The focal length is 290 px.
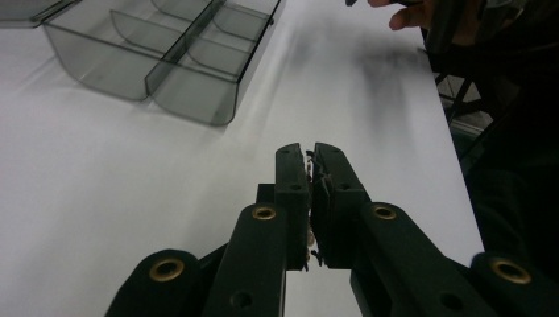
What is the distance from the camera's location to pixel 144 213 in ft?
0.516

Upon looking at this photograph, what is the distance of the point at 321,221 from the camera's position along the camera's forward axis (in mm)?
83

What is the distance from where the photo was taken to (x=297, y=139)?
0.710 feet

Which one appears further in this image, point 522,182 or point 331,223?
point 522,182

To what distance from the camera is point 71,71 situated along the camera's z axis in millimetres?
192

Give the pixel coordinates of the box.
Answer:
(164, 45)

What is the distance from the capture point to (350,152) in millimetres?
220

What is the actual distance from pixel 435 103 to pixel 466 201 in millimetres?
115

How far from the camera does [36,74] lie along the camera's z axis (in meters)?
0.199

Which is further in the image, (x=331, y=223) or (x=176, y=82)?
(x=176, y=82)

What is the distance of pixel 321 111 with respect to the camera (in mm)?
241

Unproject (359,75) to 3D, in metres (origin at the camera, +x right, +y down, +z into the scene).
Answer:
(0.081, -0.082, 0.286)

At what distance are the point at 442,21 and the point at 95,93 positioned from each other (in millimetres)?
300

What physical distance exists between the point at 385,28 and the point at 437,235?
0.915ft

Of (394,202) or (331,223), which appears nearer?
(331,223)

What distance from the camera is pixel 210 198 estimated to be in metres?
0.171

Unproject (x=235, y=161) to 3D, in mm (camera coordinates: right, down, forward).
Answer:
(-29, 3, 192)

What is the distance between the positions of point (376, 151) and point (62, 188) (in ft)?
0.692
